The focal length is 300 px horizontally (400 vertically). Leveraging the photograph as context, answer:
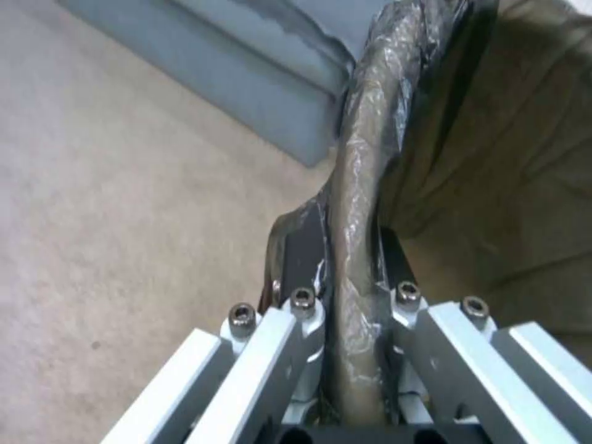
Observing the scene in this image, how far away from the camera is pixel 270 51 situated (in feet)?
2.245

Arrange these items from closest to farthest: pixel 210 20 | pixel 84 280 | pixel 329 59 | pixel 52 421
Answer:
pixel 52 421
pixel 84 280
pixel 329 59
pixel 210 20

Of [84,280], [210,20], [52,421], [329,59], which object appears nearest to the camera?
[52,421]

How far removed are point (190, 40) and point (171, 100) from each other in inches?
5.23

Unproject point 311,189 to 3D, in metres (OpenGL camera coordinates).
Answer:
(0.036, 0.069, -0.749)

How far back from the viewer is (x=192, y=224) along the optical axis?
1.992 feet

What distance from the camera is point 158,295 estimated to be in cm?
50.1

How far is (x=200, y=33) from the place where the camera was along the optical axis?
2.563 ft

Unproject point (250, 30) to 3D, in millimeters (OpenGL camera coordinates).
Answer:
(-105, 334, -686)

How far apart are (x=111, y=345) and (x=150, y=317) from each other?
5.8cm

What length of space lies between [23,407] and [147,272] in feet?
0.653

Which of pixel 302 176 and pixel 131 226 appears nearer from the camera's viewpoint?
pixel 131 226

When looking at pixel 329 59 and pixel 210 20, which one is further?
pixel 210 20

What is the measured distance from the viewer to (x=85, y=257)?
0.507 meters

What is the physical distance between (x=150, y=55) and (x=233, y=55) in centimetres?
33.1

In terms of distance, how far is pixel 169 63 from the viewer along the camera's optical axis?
34.83 inches

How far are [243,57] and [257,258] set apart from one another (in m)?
0.393

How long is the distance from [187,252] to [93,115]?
1.329 ft

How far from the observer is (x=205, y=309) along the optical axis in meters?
0.510

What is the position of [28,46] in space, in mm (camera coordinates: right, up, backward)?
(-747, 376, -836)

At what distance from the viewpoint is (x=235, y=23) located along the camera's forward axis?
698 millimetres

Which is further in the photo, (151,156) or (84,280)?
(151,156)

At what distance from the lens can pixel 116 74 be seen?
0.851 meters
